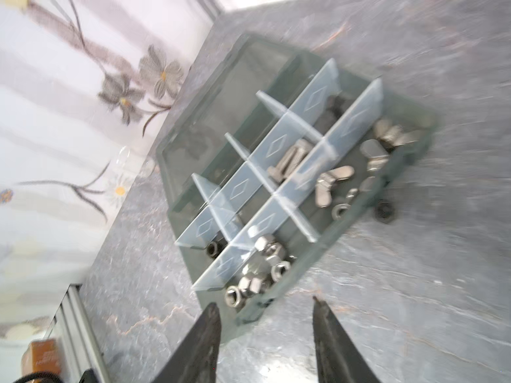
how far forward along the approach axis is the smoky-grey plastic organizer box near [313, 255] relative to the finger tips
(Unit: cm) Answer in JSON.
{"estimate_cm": 10.4}
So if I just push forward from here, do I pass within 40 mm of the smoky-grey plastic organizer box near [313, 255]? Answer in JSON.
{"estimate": false}
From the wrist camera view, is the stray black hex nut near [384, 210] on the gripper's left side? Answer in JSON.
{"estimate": false}
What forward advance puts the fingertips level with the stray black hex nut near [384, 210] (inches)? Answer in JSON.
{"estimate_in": 5.0}
